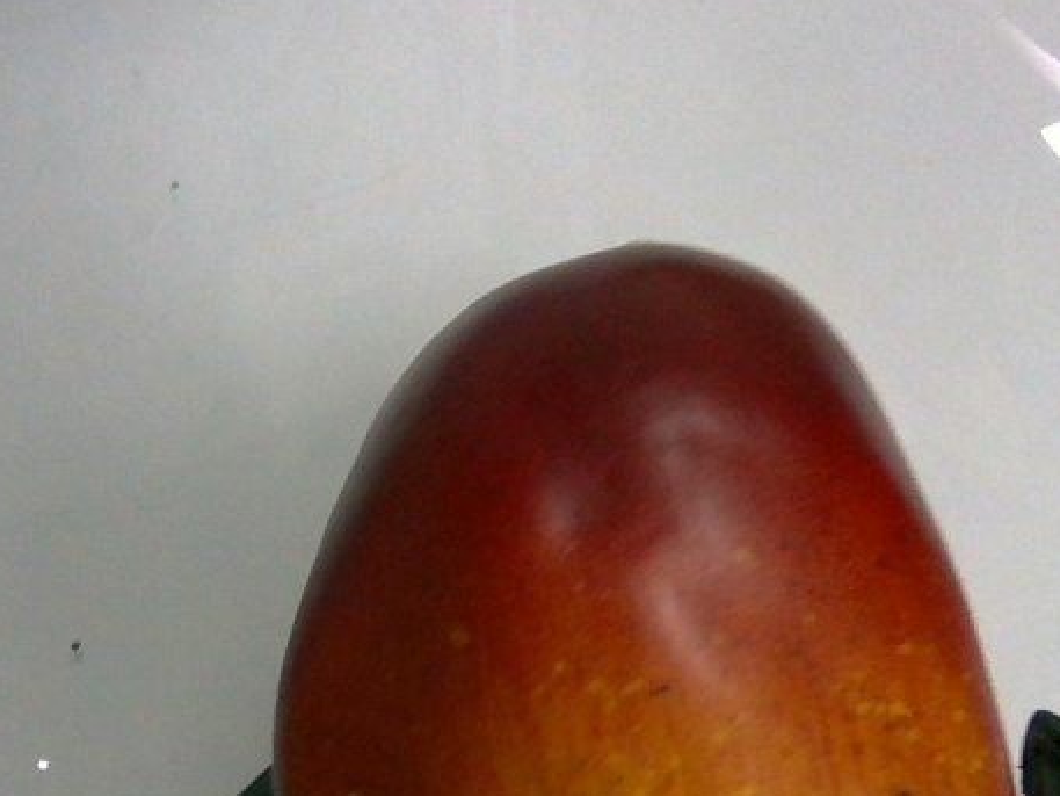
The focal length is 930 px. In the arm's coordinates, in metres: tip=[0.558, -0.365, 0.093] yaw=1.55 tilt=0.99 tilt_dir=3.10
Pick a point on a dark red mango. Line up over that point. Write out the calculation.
Dark red mango: pixel (641, 725)
Spot straight below the gripper: (676, 741)
Offset right in the image ≈ -0.006 m
Offset up in the image ≈ -0.007 m
Image right, in the arm's axes = (cos(yaw), sin(yaw)) = (cos(1.55), sin(1.55)) = (0.021, 1.000)
Image up, in the arm's axes = (-sin(yaw), cos(yaw)) = (-1.000, 0.021)
Move = offset right * image right + offset up * image up = -0.006 * (0.021, 1.000) + (-0.007) * (-1.000, 0.021) = (0.007, -0.006) m
Goal = tip + move = (0.558, -0.365) + (0.007, -0.006) = (0.565, -0.371) m
Distance to move = sqrt(0.007^2 + (-0.006)^2) = 0.009 m
Lined up to begin with (within 0.02 m)? 0.009 < 0.02, so yes
